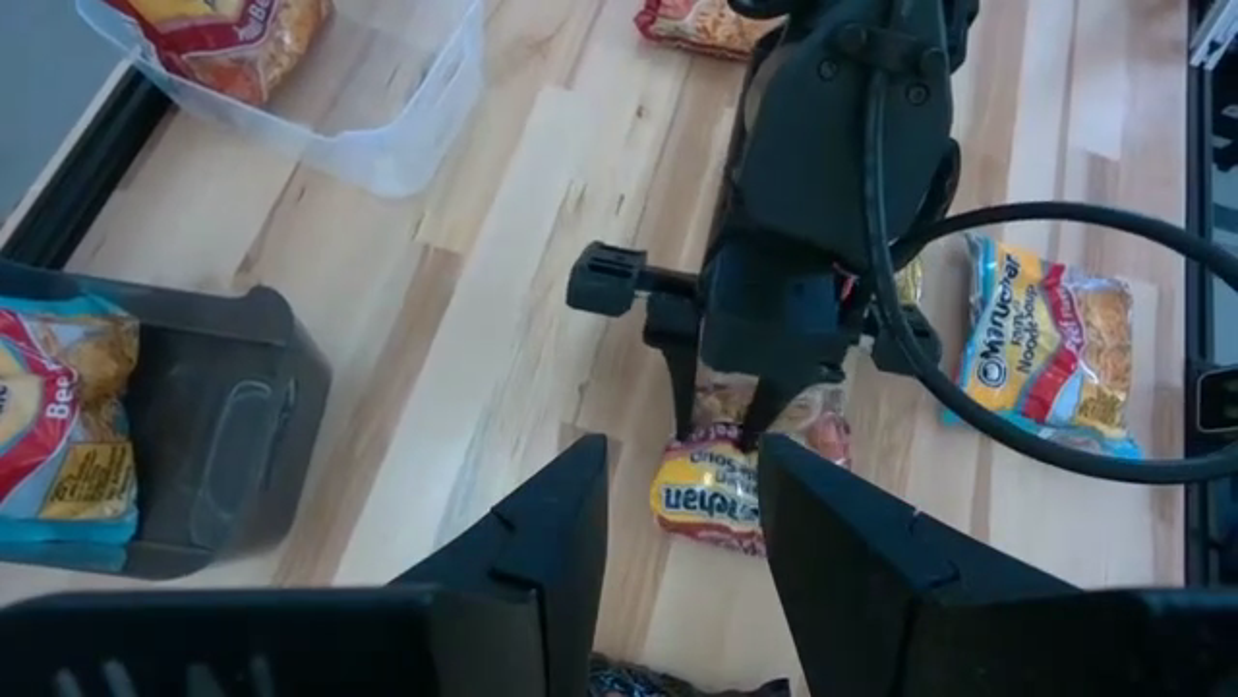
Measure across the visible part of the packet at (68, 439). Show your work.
Real size ≈ 12.3 cm
Edge pixels: (68, 301), (68, 539)
Size in pixels = 539 - 301 = 238 px
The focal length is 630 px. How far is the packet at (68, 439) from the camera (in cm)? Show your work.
Distance = focal length × real size / size in pixels = 630 × 12.3 / 238 = 32.6 cm
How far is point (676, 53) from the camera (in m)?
0.481
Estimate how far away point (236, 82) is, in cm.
39.0
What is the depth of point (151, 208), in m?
0.398
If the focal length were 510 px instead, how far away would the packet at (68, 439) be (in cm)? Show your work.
Distance = focal length × real size / size in pixels = 510 × 12.3 / 238 = 26.4 cm
